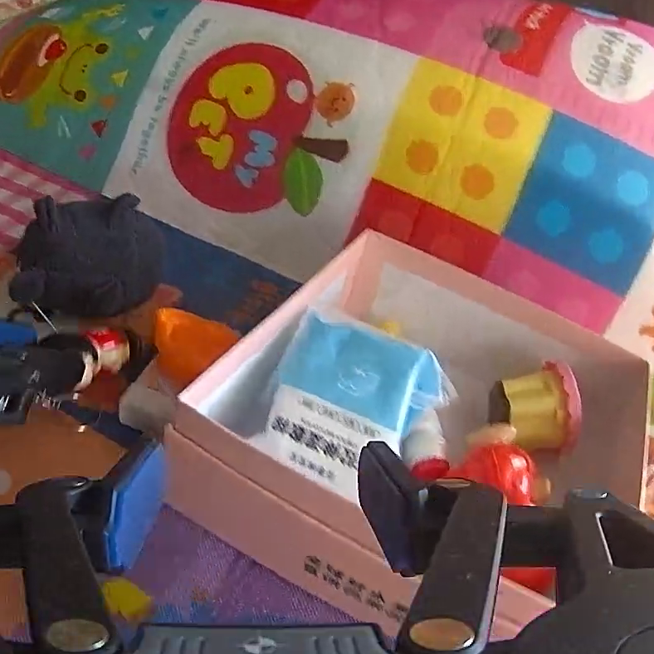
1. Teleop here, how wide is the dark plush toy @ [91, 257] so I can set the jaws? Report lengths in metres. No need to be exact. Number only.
0.09
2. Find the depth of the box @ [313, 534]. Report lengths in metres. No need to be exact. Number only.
0.23
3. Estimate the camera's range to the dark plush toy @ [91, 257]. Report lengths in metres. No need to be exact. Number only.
0.34
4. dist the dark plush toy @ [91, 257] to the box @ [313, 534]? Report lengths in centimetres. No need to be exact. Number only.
20
